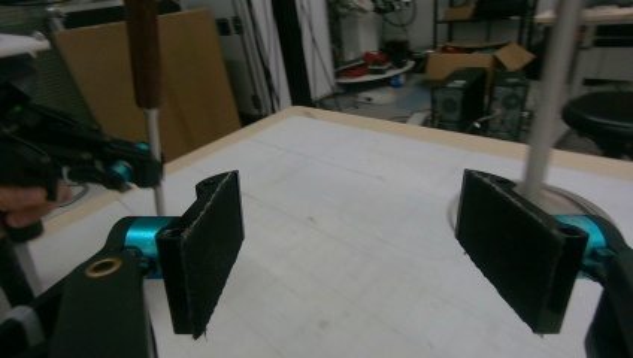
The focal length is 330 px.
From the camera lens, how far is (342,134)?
0.594 meters

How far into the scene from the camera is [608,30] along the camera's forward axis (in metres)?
1.566

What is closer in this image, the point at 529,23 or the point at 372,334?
the point at 372,334

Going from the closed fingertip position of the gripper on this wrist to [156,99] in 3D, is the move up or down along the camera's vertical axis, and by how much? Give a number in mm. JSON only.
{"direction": "up", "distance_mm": 60}

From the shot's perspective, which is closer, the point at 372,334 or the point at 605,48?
the point at 372,334

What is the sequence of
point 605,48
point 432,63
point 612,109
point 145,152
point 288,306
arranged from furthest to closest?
point 432,63, point 605,48, point 612,109, point 288,306, point 145,152

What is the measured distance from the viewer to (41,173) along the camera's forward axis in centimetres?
20.7

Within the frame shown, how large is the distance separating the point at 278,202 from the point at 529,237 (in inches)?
14.83

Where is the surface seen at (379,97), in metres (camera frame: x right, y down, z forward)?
(0.549, -0.698, 2.803)

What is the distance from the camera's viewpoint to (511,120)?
5.371 feet

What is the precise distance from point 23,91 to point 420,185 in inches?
15.69

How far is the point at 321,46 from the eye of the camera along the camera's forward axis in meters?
2.515

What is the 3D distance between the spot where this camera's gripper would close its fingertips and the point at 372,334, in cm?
18.5

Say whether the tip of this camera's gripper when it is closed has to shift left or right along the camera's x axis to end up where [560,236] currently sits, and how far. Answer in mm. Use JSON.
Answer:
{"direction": "right", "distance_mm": 40}

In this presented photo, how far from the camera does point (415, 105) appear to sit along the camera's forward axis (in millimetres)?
2551

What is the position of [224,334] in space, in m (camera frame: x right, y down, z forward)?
(-0.078, 0.133, 0.273)

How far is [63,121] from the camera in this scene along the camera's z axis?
0.250m

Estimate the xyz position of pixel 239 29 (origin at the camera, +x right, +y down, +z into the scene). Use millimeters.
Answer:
(-507, -989, 2137)

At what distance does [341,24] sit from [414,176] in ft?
10.126

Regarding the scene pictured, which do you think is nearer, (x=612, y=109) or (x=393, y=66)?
(x=612, y=109)

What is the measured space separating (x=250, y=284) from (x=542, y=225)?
289mm

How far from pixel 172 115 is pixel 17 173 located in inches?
71.49

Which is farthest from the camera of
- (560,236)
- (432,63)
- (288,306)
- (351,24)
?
(351,24)

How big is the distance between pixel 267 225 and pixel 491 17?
3.103 metres

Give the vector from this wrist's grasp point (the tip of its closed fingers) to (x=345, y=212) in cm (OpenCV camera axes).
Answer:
(2.6, 3.5, 27.9)

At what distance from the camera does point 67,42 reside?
4.985 feet

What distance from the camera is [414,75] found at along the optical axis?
3274 millimetres
